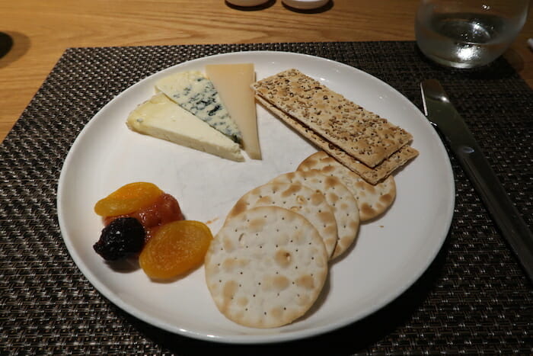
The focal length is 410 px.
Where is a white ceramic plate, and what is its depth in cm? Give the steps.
Position in the image: (228, 180)
Edges: (57, 201), (453, 204)
Size in the image = sqrt((453 - 57)^2 + (204 - 201)^2) = 396 px
Actual size: about 23.4 cm
Depth = focal length * actual size / size in the image = 410 * 23.4 / 396 = 24.2 cm
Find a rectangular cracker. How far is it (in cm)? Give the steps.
Position in the image: (333, 116)
Edges: (263, 79), (397, 149)
Size in the image = sqrt((397 - 263)^2 + (149 - 79)^2) = 151 px
Actual size: about 10.4 cm
Depth = focal length * actual size / size in the image = 410 * 10.4 / 151 = 28.2 cm
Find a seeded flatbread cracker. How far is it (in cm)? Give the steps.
Position in the image: (345, 156)
Edges: (255, 97), (394, 170)
Size in the image = sqrt((394 - 255)^2 + (170 - 97)^2) = 157 px
Actual size: about 9.9 cm
Depth = focal length * actual size / size in the image = 410 * 9.9 / 157 = 25.9 cm
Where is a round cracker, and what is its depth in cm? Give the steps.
Position in the image: (266, 267)
Edges: (220, 310), (311, 225)
Size in the image = sqrt((311 - 220)^2 + (310 - 225)^2) = 125 px
Actual size: about 6.2 cm
Depth = focal length * actual size / size in the image = 410 * 6.2 / 125 = 20.3 cm
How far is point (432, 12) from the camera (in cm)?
32.6
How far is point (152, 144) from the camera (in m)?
0.277
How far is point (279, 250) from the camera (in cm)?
20.6
